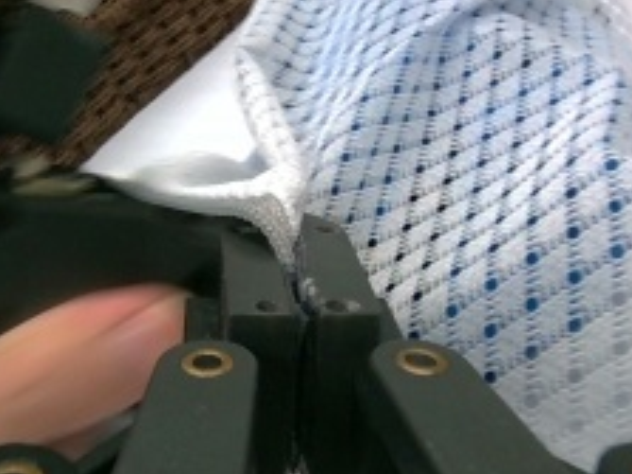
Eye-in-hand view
Between the spot at pixel (202, 86) and the spot at pixel (171, 364), which is at greater depth?
The spot at pixel (202, 86)
camera to the spot at pixel (140, 21) distance pls
[centimeters] Roughly is fine. Write numbers in words.
Thirty-five centimetres
Please identify which of the spot at pixel (228, 83) and the spot at pixel (486, 242) is nearest the camera.
The spot at pixel (486, 242)
What's the depth to the spot at pixel (21, 271)? [centimeters] Roughly is fine. Write numbers in words.
Twelve centimetres
Tell me how far into the scene the spot at pixel (281, 123) sits, measured from the camera. [centimeters] Roughly is fine. Write numbers in words.
Fifteen centimetres
From the spot at pixel (171, 364), how far is the spot at pixel (140, 21)? [centimeters] Roughly is fine. Write numbers in words.
Thirty-three centimetres
distance from the spot at pixel (486, 242) to the spot at pixel (281, 123)? [centimeters] Roughly is fine. Write numbers in words.
Six centimetres
What's the 3D distance the spot at pixel (21, 271) to the spot at pixel (228, 83)? [centimeters] Roughly is fine. Write numbers in words.
Twenty-seven centimetres
